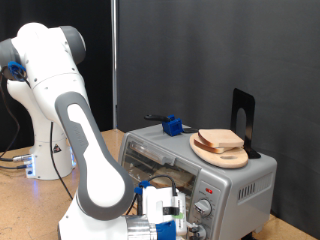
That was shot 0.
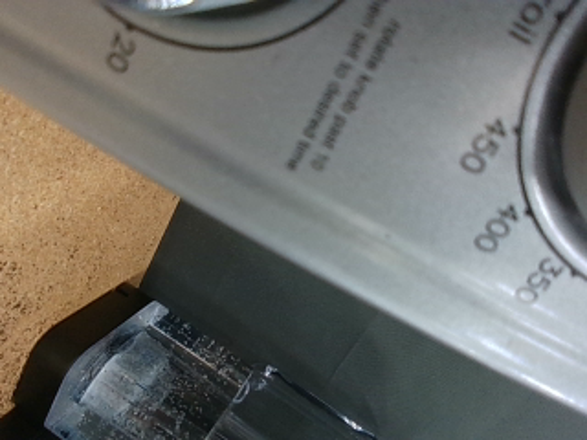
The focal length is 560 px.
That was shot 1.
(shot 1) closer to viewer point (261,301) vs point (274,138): Point (274,138)
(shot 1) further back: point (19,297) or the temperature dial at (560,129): Point (19,297)
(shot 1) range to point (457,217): 6.3 centimeters
